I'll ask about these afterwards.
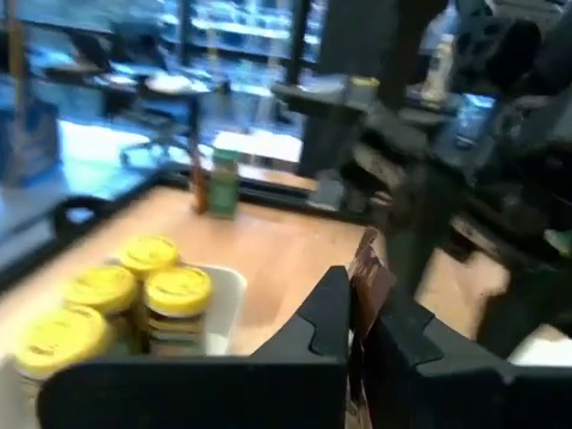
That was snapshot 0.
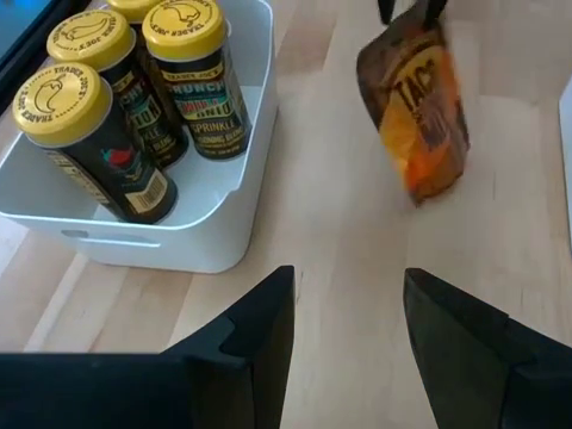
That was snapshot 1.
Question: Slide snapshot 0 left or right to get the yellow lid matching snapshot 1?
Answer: Left

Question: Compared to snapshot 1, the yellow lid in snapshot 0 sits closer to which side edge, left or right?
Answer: Right

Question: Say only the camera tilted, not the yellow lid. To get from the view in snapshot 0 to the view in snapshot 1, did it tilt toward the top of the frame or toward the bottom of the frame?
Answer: Toward the bottom of the frame

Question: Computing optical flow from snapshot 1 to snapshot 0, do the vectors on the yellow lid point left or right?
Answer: Right

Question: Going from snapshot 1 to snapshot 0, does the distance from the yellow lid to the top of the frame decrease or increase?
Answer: Increase

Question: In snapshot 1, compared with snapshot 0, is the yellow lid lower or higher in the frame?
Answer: Higher

